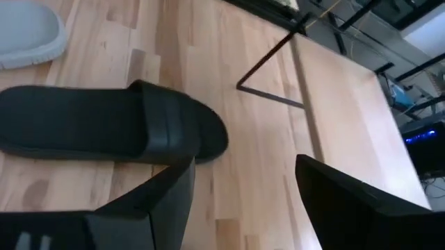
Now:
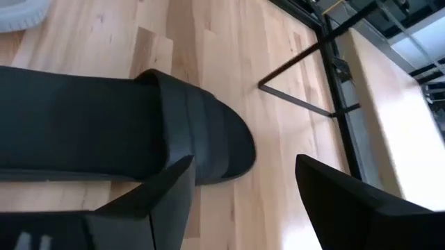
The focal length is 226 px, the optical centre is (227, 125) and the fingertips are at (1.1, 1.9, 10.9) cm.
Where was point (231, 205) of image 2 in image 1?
[210, 181]
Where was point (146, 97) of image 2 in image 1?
[133, 101]
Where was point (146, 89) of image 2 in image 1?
[133, 96]
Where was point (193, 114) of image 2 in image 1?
[168, 111]
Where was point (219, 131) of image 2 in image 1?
[191, 122]
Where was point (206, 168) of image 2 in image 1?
[179, 149]
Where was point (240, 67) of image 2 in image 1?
[219, 72]
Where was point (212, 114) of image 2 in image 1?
[185, 111]
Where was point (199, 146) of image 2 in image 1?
[173, 133]
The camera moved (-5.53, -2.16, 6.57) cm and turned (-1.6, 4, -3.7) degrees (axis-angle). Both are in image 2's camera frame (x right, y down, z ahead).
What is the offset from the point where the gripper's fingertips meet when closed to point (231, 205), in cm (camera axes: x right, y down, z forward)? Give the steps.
In image 1: (210, 181)
Lens distortion: small
With the camera's turn undone = (210, 181) rotated by (1.6, -4, 3.7) degrees = (191, 173)
Parallax in x = 191 - 231 = -40 px
Pixels from centre = 191 - 227 = -36 px
Depth = (focal length · move right - pixels from centre · move ahead) / parallax = (226 · (-5.53) - (-36) · 6.57) / (-40) = (-1249.78 - (-236.52)) / (-40) = -1013.26 / (-40) = 25.3 cm
Right of the camera = (x - centre x) · depth / focal length = (231 - 227) · 25.3 / 226 = 0.4 cm
Down from the camera = (y - centre y) · depth / focal length = (205 - 125) · 25.3 / 226 = 9.0 cm
From the fingertips = (right, down, depth) - fingertips = (0.4, 9.0, 25.3) - (1.1, 1.9, 10.9) = (-0.7, 7.1, 14.4) cm
Is that point where the fingertips would close? no
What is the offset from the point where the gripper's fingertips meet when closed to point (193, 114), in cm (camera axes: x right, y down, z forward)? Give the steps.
In image 1: (168, 111)
Lens distortion: small
With the camera's turn undone = (168, 111) rotated by (1.6, -4, 3.7) degrees = (152, 100)
Parallax in x = 152 - 193 = -41 px
Pixels from centre = 152 - 227 = -75 px
Depth = (focal length · move right - pixels from centre · move ahead) / parallax = (226 · (-5.53) - (-75) · 6.57) / (-41) = (-1249.78 - (-492.75)) / (-41) = -757.03 / (-41) = 18.5 cm
Right of the camera = (x - centre x) · depth / focal length = (193 - 227) · 18.5 / 226 = -2.8 cm
Down from the camera = (y - centre y) · depth / focal length = (114 - 125) · 18.5 / 226 = -0.9 cm
From the fingertips = (right, down, depth) - fingertips = (-2.8, -0.9, 18.5) - (1.1, 1.9, 10.9) = (-3.9, -2.8, 7.6) cm
Is that point where the fingertips would close? no
